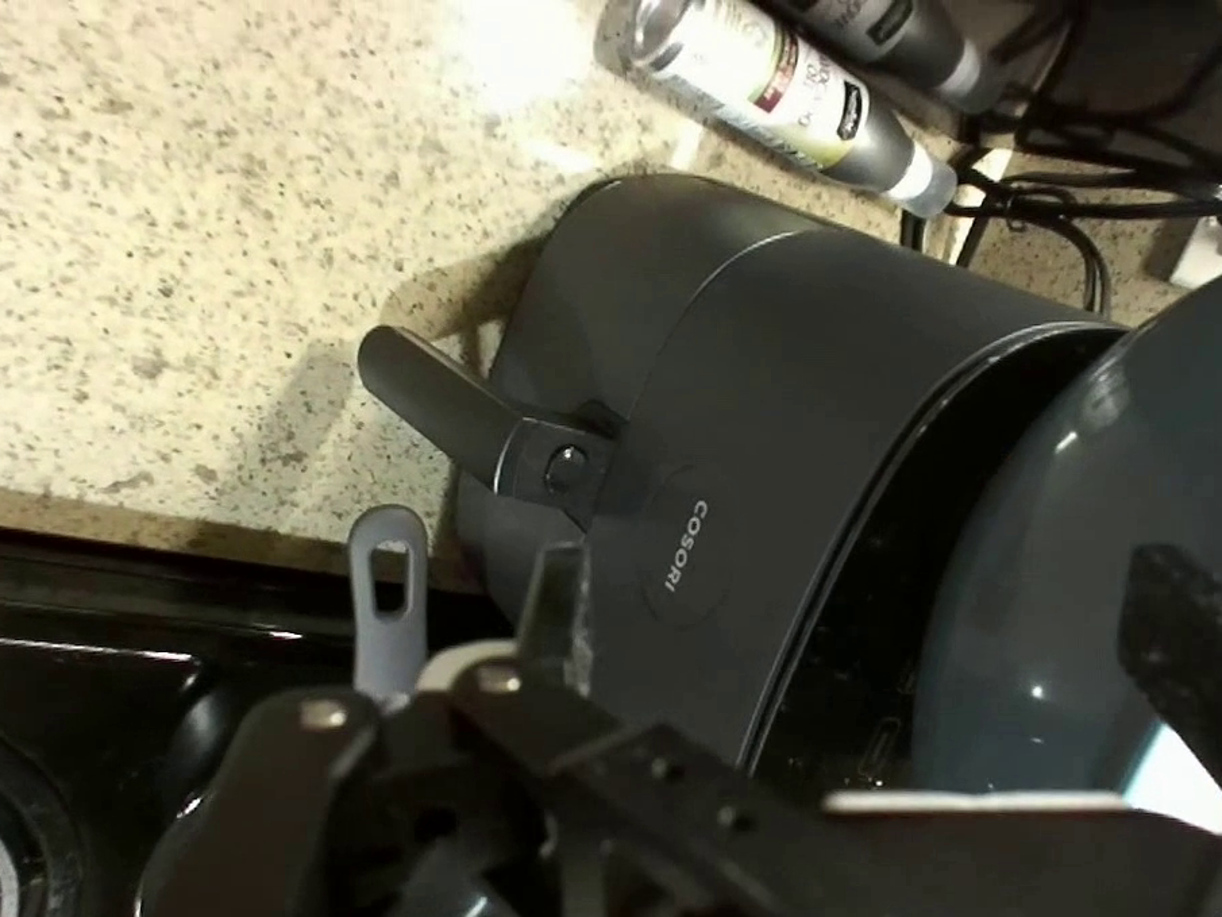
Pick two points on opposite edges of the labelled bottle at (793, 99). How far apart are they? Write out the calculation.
Actual span ≈ 5.2 cm
Edges: (766, 144), (823, 53)
Apparent span = √((823 - 766)² + (144 - 53)²) = 107 px
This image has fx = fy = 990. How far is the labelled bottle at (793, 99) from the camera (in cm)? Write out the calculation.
Depth = focal length × actual span / apparent span = 990 × 5.2 / 107 = 48.1 cm
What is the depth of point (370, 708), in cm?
11.1
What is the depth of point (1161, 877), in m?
0.088
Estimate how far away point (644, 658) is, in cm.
37.0
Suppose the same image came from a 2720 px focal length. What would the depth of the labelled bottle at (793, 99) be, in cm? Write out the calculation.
Depth = focal length × actual span / apparent span = 2720 × 5.2 / 107 = 132.2 cm
